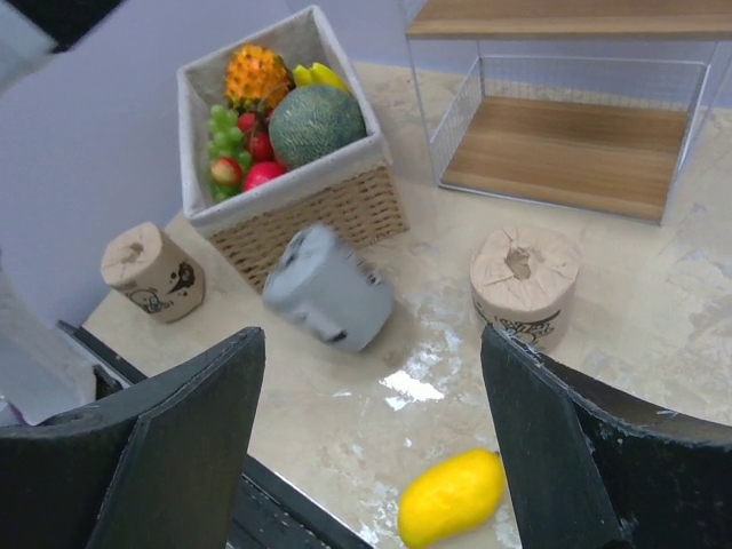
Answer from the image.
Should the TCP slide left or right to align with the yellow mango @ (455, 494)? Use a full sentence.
The side of the gripper that the yellow mango @ (455, 494) is on is the right.

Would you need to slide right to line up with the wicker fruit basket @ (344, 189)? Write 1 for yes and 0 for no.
0

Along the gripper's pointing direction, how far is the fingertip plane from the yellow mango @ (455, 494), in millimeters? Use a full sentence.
The axial distance from the jaws to the yellow mango @ (455, 494) is 31 millimeters.

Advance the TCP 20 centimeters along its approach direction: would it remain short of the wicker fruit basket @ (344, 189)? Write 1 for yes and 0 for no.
1

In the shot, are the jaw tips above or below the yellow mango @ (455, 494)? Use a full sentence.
In the shot, the jaw tips are above the yellow mango @ (455, 494).

